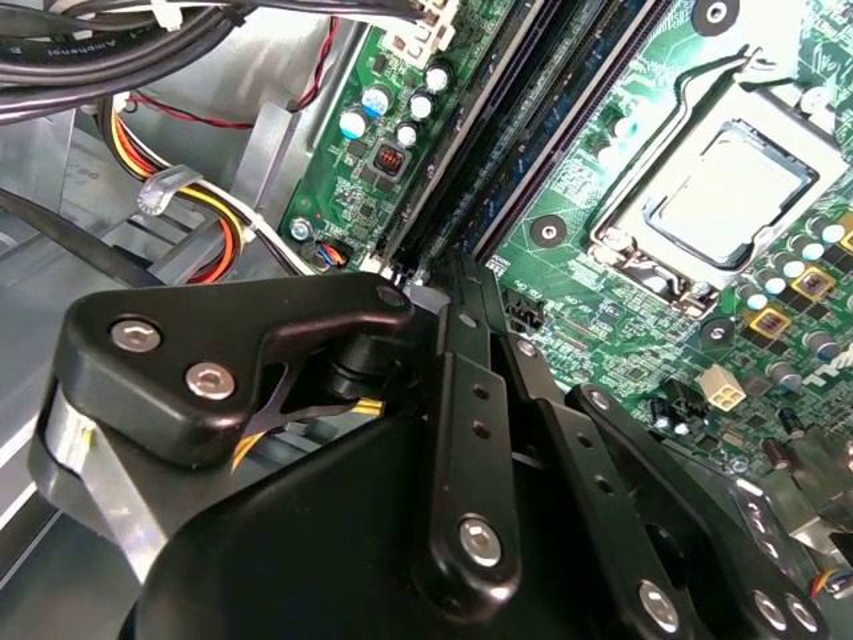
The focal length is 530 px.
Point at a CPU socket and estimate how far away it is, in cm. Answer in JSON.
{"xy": [739, 163], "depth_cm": 15.5}
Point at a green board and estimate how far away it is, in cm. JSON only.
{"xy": [608, 334], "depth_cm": 19.7}
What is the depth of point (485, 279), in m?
0.158
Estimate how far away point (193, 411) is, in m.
0.068
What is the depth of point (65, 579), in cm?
16.6
